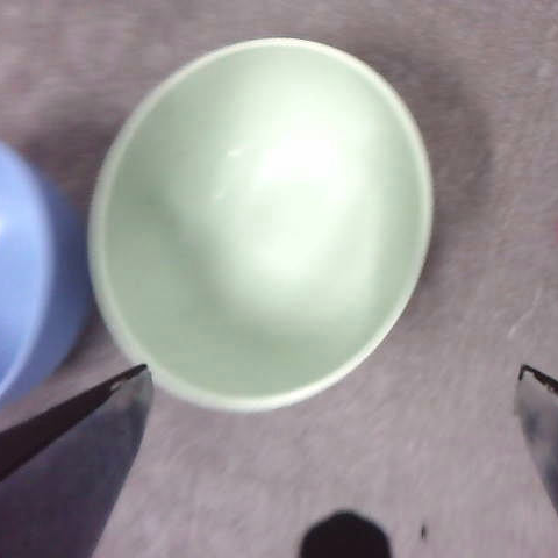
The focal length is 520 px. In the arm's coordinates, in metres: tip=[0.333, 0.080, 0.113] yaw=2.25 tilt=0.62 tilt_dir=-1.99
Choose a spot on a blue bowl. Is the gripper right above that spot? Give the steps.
Blue bowl: at (23, 281)
Spot straight below the gripper: (404, 375)
Error right in the picture ≈ -0.211 m
Error up in the picture ≈ 0.047 m
Picture right, in the arm's axes = (cos(yaw), sin(yaw)) = (cos(2.25), sin(2.25)) = (-0.628, 0.778)
Picture up, in the arm's axes = (-sin(yaw), cos(yaw)) = (-0.778, -0.628)
Move = error right · picture right + error up · picture up = -0.211 · (-0.628, 0.778) + 0.047 · (-0.778, -0.628) = (0.096, -0.194) m
Goal = tip + move = (0.333, 0.080) + (0.096, -0.194) = (0.429, -0.114) m
Length of the move = √(0.096² + (-0.194)²) = 0.216 m
Lined up (within 0.02 m)? 0.216 ≥ 0.02, so no
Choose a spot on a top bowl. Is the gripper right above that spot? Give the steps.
Top bowl: at (262, 212)
Spot straight below the gripper: (404, 375)
Error right in the picture ≈ -0.066 m
Error up in the picture ≈ 0.075 m
Picture right, in the arm's axes = (cos(yaw), sin(yaw)) = (cos(2.25), sin(2.25)) = (-0.628, 0.778)
Picture up, in the arm's axes = (-sin(yaw), cos(yaw)) = (-0.778, -0.628)
Move = error right · picture right + error up · picture up = -0.066 · (-0.628, 0.778) + 0.075 · (-0.778, -0.628) = (-0.017, -0.098) m
Goal = tip + move = (0.333, 0.080) + (-0.017, -0.098) = (0.316, -0.018) m
Length of the move = √((-0.017)² + (-0.098)²) = 0.099 m
Lined up (within 0.02 m)? 0.099 ≥ 0.02, so no
